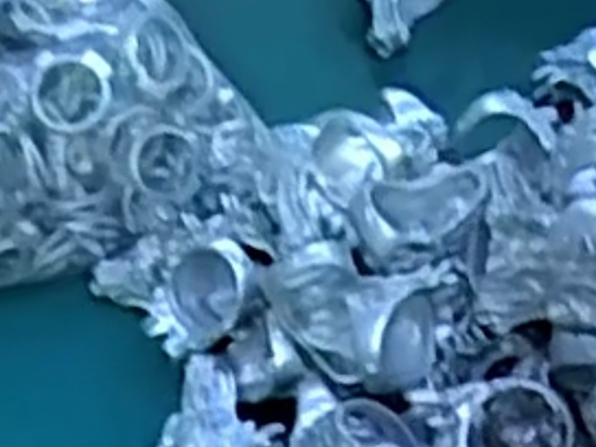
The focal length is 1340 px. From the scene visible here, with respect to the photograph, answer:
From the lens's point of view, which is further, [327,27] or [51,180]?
[327,27]

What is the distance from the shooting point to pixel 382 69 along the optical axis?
0.44 meters

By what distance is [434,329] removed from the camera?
0.32 meters

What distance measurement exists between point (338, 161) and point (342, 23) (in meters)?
0.12

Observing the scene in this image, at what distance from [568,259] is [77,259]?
0.16 meters

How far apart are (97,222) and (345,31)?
13.3 cm

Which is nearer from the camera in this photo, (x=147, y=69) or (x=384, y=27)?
(x=147, y=69)

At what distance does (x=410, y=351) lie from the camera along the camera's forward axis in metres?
0.32

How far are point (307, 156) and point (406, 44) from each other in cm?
10.4

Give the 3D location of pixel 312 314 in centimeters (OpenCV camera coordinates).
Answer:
(0.3, 2.2, 32.5)

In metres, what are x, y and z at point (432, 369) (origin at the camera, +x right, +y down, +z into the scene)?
(0.032, 0.034, 0.314)

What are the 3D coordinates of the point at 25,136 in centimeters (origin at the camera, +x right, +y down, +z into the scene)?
(-7.1, -2.2, 35.3)

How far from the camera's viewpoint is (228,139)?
1.263ft

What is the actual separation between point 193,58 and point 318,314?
0.300 ft

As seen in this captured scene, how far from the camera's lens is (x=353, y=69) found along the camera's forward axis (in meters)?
0.45

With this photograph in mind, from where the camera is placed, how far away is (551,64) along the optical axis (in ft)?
1.38

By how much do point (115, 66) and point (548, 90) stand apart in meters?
0.14

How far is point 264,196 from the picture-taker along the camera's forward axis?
0.36 m

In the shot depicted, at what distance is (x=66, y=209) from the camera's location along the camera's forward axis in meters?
0.37

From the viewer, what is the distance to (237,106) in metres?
0.39
